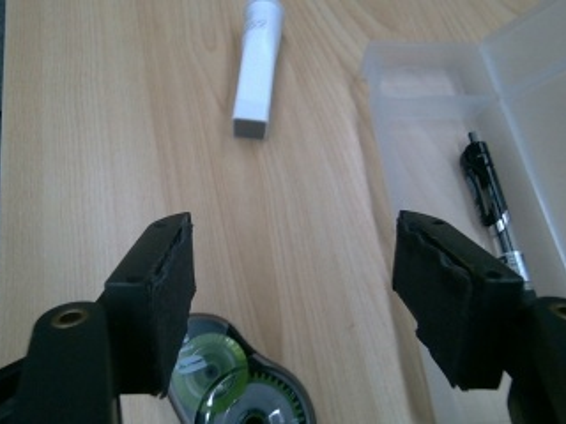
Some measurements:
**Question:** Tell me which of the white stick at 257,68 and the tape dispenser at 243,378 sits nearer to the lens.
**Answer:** the tape dispenser

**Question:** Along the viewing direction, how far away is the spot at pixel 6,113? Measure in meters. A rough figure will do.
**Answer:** around 0.21 m

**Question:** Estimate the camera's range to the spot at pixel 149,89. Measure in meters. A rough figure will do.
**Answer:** around 0.23 m

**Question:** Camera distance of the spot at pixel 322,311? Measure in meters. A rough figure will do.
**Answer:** around 0.19 m

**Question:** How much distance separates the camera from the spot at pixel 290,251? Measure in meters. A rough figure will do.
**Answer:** around 0.20 m

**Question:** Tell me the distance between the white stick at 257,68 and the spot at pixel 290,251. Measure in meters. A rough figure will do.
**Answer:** around 0.10 m

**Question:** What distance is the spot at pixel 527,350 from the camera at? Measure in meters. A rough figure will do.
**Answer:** around 0.07 m

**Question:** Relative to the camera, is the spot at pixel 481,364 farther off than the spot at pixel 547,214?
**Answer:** no

